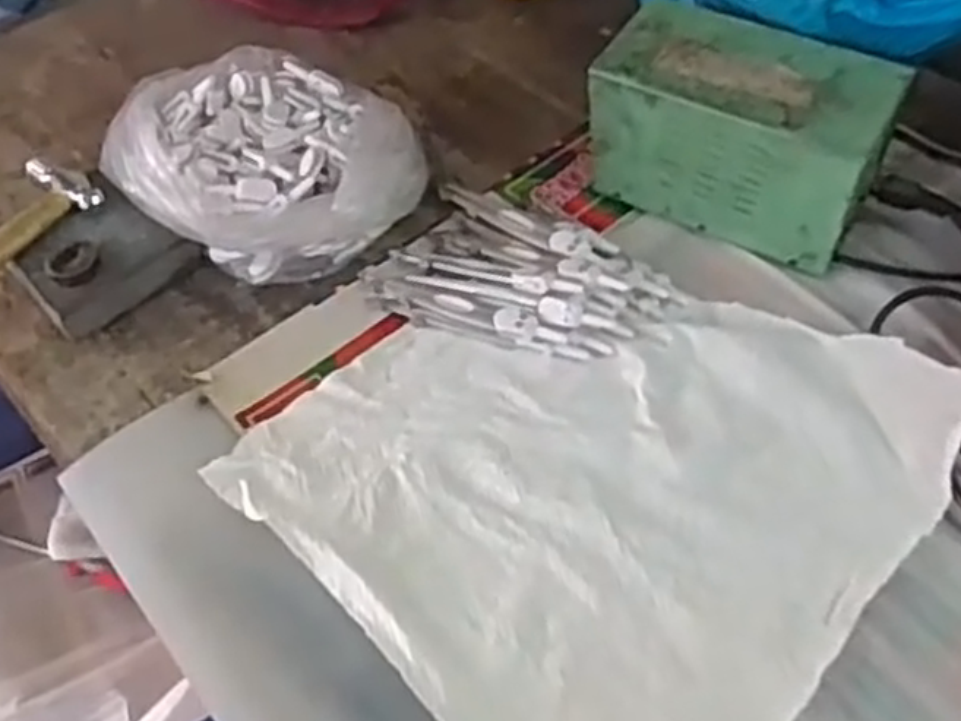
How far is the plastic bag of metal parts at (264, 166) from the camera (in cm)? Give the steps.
Edges: (150, 77), (380, 238)
True size ≈ 18.0 cm
Size in pixels = √((380 - 150)² + (238 - 77)²) = 281 px
Focal length ≈ 1080 px
Distance from the camera = focal length × true size / size in pixels = 1080 × 18.0 / 281 = 69.2 cm
